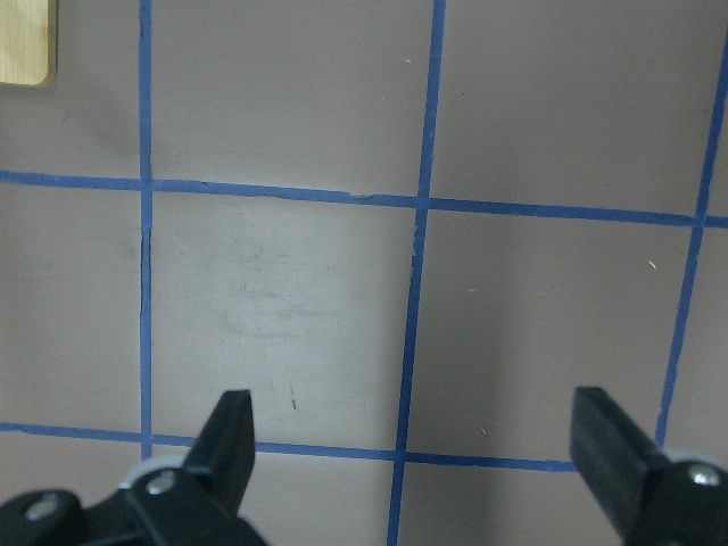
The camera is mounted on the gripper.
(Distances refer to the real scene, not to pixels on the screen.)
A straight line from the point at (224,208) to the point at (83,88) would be 15.2 cm long.
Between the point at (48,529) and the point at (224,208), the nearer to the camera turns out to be the point at (48,529).
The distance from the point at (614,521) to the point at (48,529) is 11.1 cm.
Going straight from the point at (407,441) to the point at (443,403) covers 5.0 cm.
